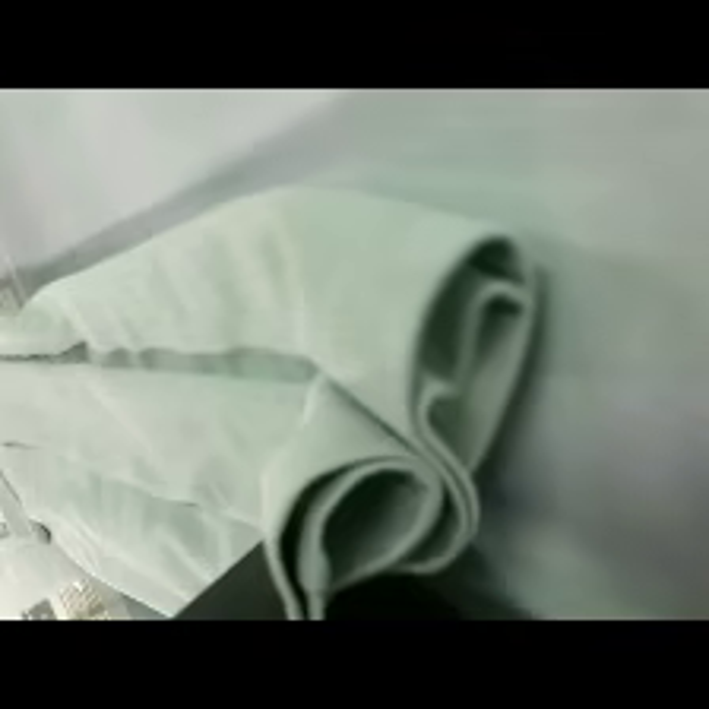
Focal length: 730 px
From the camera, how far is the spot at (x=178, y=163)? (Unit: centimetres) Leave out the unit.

19.4

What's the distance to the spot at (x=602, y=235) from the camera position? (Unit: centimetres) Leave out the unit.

10.9

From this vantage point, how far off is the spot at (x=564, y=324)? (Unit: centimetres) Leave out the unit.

12.1

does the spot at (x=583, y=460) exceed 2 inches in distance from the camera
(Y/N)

Y

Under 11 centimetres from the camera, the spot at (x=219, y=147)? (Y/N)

N

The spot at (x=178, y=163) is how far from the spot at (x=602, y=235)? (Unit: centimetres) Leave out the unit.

12.2

